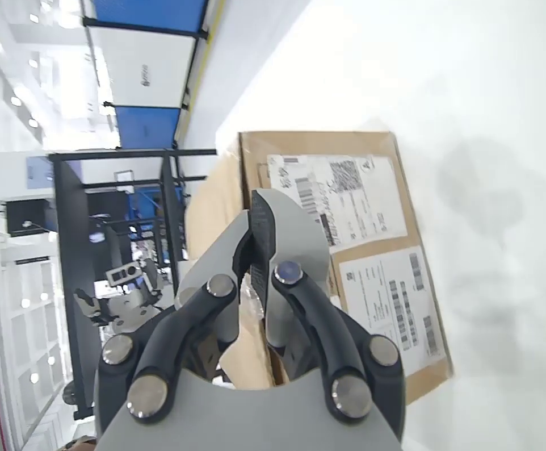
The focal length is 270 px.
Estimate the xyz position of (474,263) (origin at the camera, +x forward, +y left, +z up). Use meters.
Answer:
(0.222, -0.156, -0.032)

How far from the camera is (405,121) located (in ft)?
0.826

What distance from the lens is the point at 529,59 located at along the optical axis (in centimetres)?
16.0

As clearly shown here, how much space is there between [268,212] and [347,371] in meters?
0.054

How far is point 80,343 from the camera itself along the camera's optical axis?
0.808 meters

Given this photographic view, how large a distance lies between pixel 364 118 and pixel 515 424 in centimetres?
28.8

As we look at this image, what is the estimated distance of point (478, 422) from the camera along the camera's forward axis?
0.242 metres

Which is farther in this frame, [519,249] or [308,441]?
[519,249]

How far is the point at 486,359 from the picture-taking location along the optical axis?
0.228m

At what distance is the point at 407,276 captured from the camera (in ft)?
0.782

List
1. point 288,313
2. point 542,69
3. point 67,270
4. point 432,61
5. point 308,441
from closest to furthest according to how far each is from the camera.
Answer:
point 308,441
point 288,313
point 542,69
point 432,61
point 67,270

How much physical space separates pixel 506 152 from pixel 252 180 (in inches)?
6.91

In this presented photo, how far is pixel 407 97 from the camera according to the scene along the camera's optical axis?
245mm

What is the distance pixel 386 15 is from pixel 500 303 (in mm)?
266

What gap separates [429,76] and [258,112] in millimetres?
399

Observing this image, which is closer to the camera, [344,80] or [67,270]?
[344,80]

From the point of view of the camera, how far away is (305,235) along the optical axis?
0.097m

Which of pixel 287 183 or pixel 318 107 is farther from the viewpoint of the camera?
pixel 318 107

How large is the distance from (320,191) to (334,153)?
0.121 ft

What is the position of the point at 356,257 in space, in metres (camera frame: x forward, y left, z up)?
(0.218, -0.063, -0.026)

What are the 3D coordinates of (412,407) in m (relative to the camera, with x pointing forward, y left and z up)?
(0.308, -0.145, -0.192)

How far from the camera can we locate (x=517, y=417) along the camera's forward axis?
211 mm

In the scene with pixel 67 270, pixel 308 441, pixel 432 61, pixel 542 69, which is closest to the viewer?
pixel 308 441
